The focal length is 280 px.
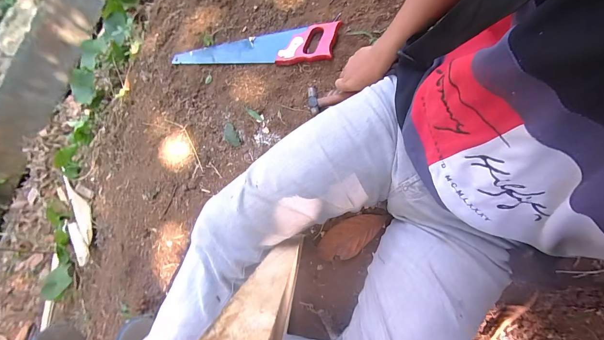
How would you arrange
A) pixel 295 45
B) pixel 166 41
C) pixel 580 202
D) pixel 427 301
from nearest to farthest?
pixel 580 202 → pixel 427 301 → pixel 295 45 → pixel 166 41

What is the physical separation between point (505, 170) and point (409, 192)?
14.0 centimetres

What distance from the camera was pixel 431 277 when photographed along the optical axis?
377 mm

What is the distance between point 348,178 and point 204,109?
0.477 metres

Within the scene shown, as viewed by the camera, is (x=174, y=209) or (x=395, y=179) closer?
(x=395, y=179)

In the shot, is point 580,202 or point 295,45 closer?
point 580,202

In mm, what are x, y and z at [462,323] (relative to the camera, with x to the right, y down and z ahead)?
(206, 198, 360)

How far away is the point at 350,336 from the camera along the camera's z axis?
41.2 cm

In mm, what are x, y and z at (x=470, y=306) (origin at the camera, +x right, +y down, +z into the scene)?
(221, 179, 366)

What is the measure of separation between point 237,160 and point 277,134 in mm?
113

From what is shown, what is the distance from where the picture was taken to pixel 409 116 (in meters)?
0.362

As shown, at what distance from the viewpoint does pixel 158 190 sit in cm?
74.7

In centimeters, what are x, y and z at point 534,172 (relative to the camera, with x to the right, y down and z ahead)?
(20.4, 0.2, 24.1)

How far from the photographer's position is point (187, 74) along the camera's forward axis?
77.4cm

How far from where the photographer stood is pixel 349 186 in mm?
417

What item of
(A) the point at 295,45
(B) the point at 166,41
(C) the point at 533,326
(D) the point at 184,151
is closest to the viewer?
(C) the point at 533,326

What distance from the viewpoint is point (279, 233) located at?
16.42 inches

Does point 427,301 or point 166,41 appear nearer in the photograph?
point 427,301

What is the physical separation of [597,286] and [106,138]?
5.252ft

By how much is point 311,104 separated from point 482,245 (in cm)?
40.4

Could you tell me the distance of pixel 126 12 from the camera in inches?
56.39

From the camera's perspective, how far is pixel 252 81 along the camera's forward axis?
67.9 centimetres

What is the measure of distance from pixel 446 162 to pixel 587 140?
5.09 inches
